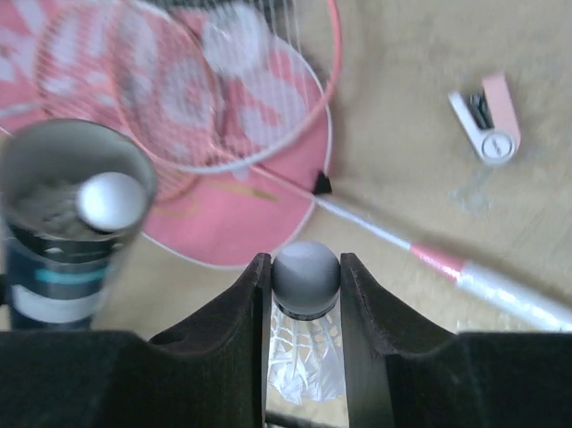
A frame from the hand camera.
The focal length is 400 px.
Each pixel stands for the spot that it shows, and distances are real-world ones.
Pixel (x=453, y=235) and pixel (x=323, y=188) sit about 0.118 metres from each other.
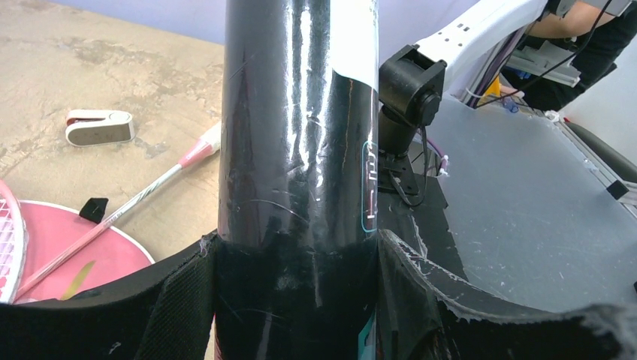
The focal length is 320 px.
Pixel (x=365, y=151) and pixel (x=196, y=296) sit about 0.077 metres from each other.
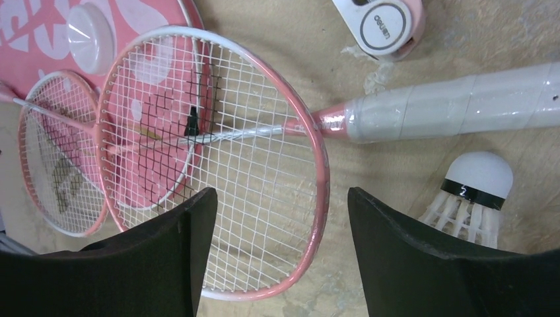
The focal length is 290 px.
Pixel (x=222, y=39) and pixel (x=291, y=40) sit about 0.044 metres from each other.
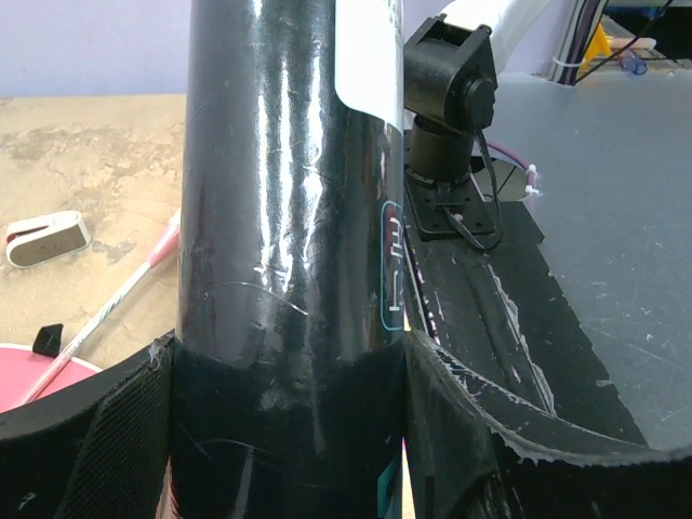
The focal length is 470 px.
Pixel (x=368, y=264) and pixel (x=244, y=387) sit about 0.041 metres from each other.
